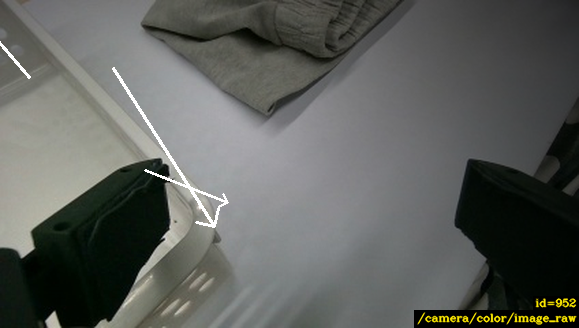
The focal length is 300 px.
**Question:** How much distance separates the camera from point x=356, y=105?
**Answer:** Approximately 22.2 cm

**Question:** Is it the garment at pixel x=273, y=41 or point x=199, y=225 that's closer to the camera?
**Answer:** Point x=199, y=225

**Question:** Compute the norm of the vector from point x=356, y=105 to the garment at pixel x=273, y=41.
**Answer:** Approximately 8.4 cm

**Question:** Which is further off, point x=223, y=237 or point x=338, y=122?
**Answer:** Point x=338, y=122

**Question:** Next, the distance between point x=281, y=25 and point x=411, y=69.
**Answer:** Approximately 11.0 cm

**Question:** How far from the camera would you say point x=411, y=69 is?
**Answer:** Approximately 23.9 cm

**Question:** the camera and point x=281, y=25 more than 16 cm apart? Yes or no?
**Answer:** Yes

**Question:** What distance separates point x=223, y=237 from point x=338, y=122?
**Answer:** Approximately 11.2 cm

